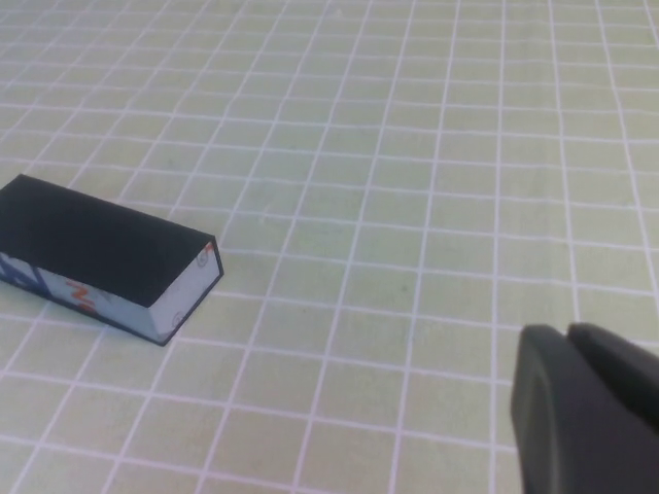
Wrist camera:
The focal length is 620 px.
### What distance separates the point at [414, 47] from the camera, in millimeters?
607 millimeters

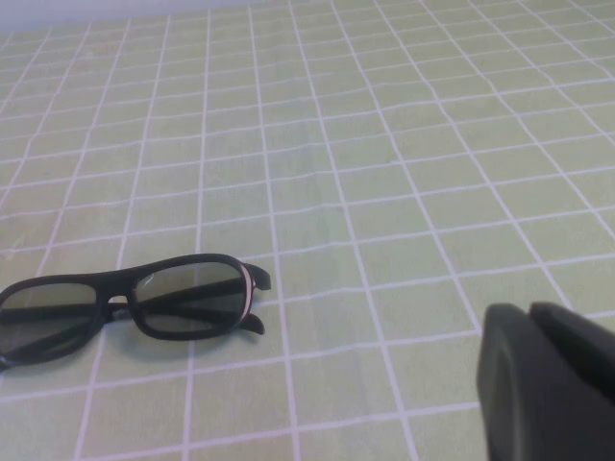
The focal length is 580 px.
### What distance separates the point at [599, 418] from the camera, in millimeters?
69 millimeters

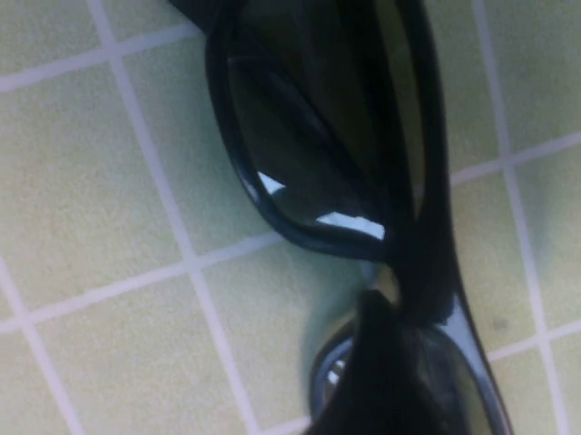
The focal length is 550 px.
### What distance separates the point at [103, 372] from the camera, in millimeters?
125 millimeters

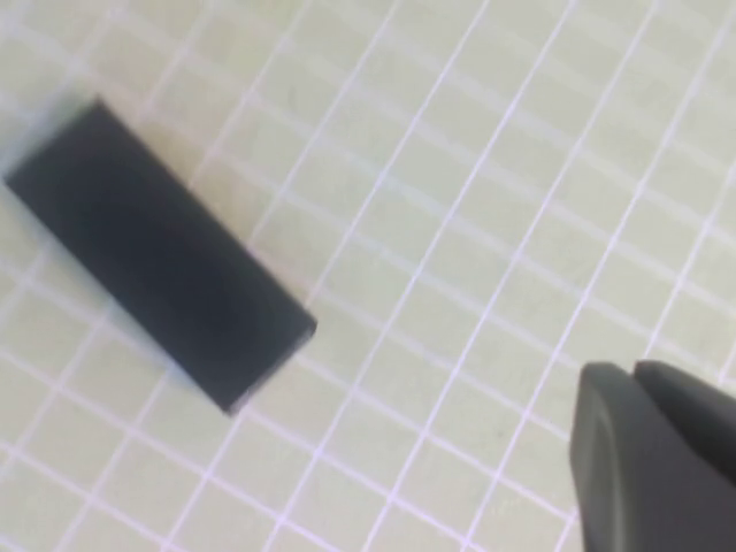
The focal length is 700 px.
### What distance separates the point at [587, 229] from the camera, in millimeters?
429 millimeters

